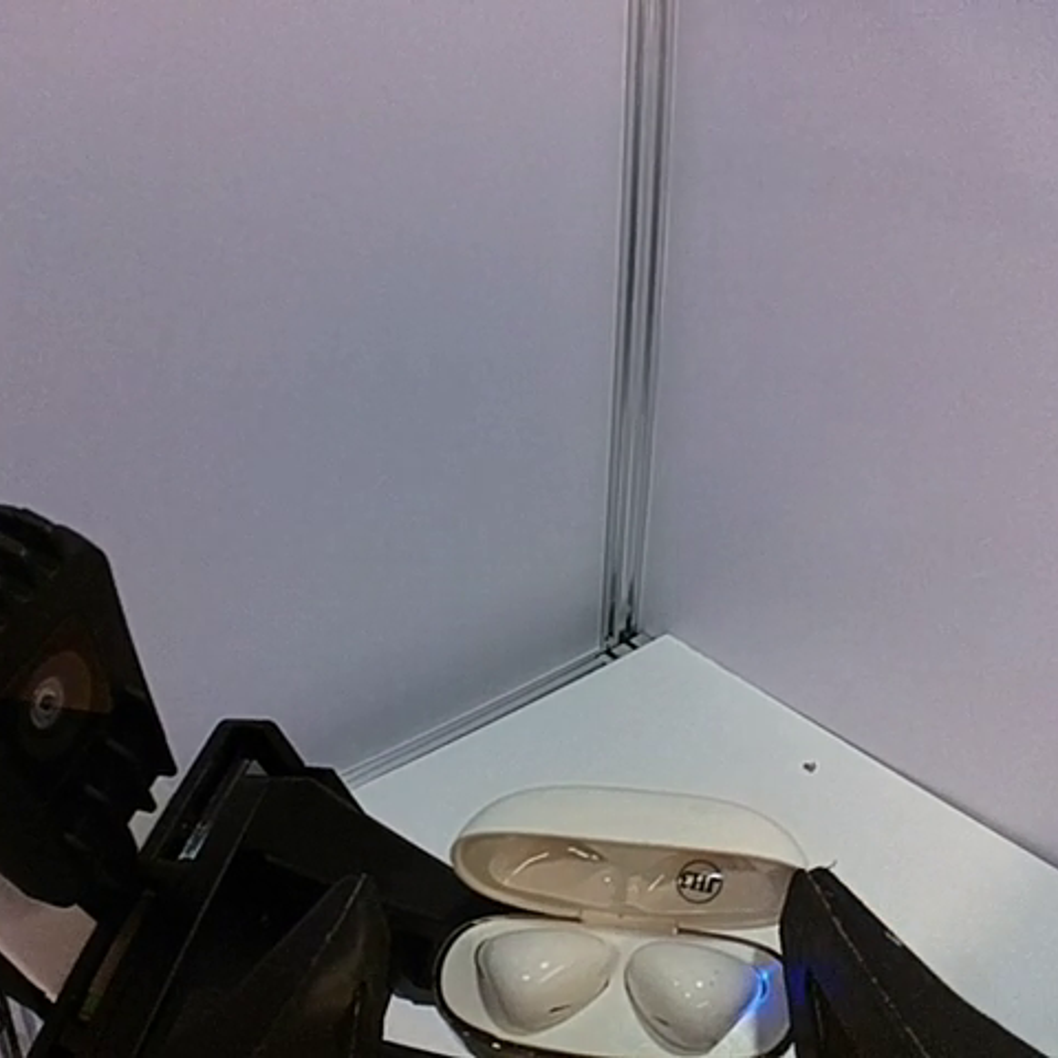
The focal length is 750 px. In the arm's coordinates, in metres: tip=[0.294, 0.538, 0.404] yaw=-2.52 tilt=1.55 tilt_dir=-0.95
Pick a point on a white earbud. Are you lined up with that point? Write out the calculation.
White earbud: pixel (538, 975)
Spot straight below the gripper: (583, 933)
Offset right in the image: about -0.006 m
Offset up in the image: about -0.007 m
Image right, in the arm's axes = (cos(yaw), sin(yaw)) = (cos(-2.52), sin(-2.52)) = (-0.813, -0.582)
Image up, in the arm's axes = (-sin(yaw), cos(yaw)) = (0.582, -0.813)
Move = offset right * image right + offset up * image up = -0.006 * (-0.813, -0.582) + (-0.007) * (0.582, -0.813) = (0.001, 0.009) m
New position = tip + move = (0.294, 0.538) + (0.001, 0.009) = (0.295, 0.547) m
Distance to move = sqrt(0.001^2 + 0.009^2) = 0.009 m
Lined up (within 0.02 m)? 0.009 < 0.02, so yes
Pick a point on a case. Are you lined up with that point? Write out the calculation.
Case: pixel (638, 869)
Spot straight below the gripper: (583, 933)
Offset right in the image: about 0.008 m
Offset up in the image: about 0.009 m
Image right, in the arm's axes = (cos(yaw), sin(yaw)) = (cos(-2.52), sin(-2.52)) = (-0.813, -0.582)
Image up, in the arm's axes = (-sin(yaw), cos(yaw)) = (0.582, -0.813)
Move = offset right * image right + offset up * image up = 0.008 * (-0.813, -0.582) + 0.009 * (0.582, -0.813) = (-0.001, -0.012) m
New position = tip + move = (0.294, 0.538) + (-0.001, -0.012) = (0.293, 0.526) m
Distance to move = sqrt((-0.001)^2 + (-0.012)^2) = 0.012 m
Lined up (within 0.02 m)? 0.012 < 0.02, so yes
